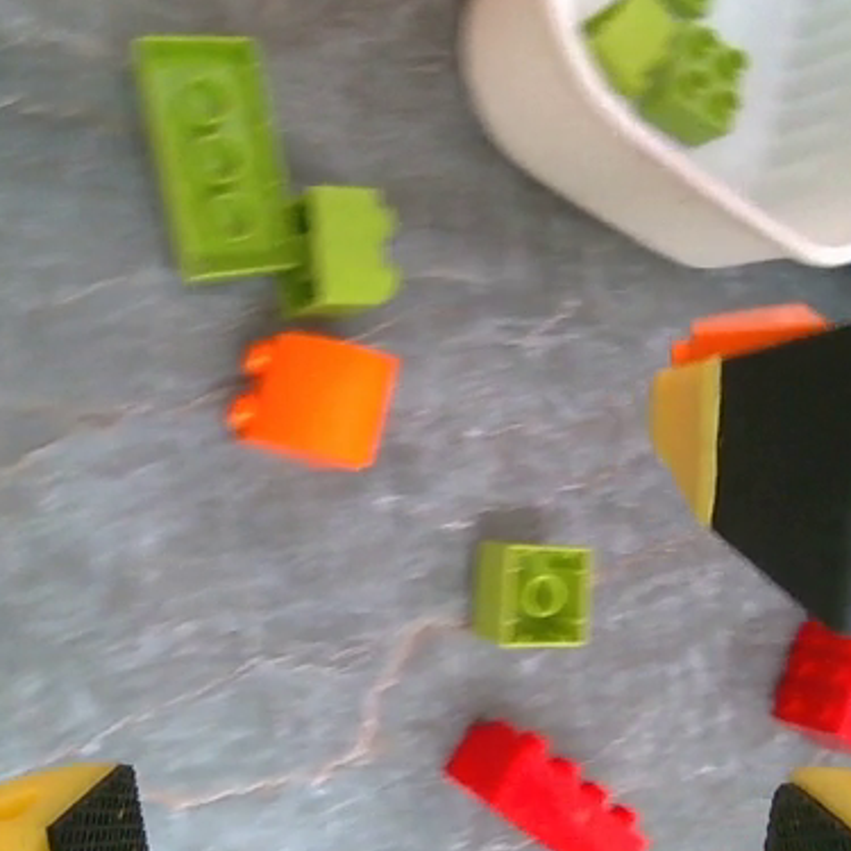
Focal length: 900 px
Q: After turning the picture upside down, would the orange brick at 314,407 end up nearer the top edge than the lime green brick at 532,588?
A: no
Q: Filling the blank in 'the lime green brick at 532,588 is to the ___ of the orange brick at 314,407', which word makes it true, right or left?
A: right
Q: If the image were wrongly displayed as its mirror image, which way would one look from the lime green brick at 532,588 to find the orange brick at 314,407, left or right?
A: right
